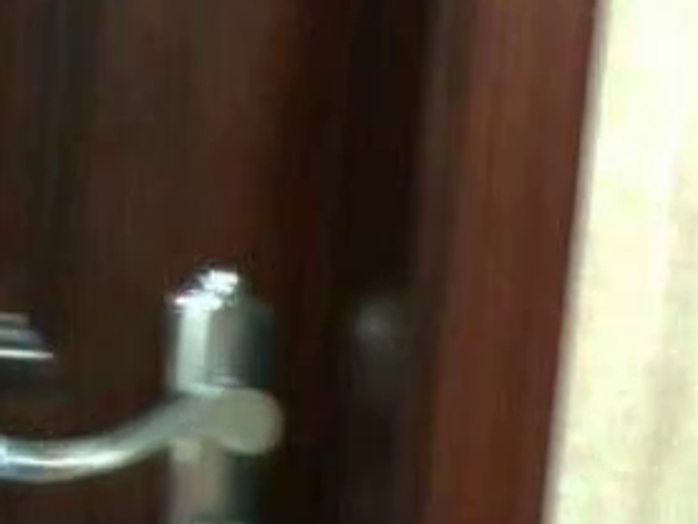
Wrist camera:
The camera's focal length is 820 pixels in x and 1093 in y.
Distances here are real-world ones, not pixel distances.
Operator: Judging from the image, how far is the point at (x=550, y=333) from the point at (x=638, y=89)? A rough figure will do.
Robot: 5 inches
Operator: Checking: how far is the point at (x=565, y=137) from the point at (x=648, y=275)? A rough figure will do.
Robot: 4 inches
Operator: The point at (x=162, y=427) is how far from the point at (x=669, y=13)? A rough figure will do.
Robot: 13 inches
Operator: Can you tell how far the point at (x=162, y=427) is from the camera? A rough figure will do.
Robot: 17 inches
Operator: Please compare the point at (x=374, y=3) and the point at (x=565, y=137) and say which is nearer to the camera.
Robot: the point at (x=565, y=137)
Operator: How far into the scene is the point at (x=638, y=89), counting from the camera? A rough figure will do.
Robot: 17 inches
